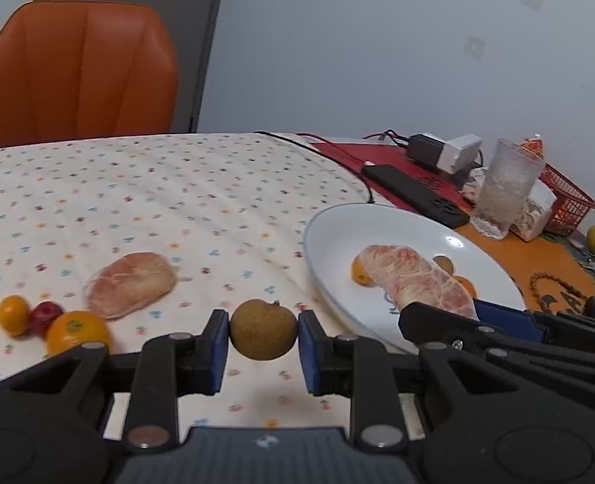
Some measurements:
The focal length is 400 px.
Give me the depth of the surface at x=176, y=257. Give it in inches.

12.0 inches

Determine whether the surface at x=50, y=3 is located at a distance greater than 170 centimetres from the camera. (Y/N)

N

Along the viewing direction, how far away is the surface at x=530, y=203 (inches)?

20.6 inches

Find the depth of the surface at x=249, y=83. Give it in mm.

1556 millimetres

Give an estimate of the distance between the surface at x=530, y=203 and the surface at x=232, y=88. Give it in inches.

56.8 inches

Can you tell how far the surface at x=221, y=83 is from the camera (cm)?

172.9 centimetres

